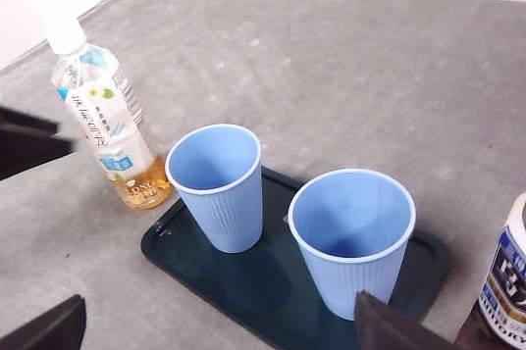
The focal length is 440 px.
Say the move that gets the fingers lined up with the bottle at pixel column 92, row 85. Use mm.

110 millimeters to the left and 27 millimeters up to line up with the bottle at pixel column 92, row 85.

What is the depth gap between the gripper fingertips and the tray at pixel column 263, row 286, along the approach direction only? Use mm.

247 millimeters or so.

What's the along-axis gap between the gripper tips and the bottle at pixel column 92, row 85? Use mm.

291 millimeters or so.

For the next grasp on the tray, shift left or shift right?

Right for the tray.

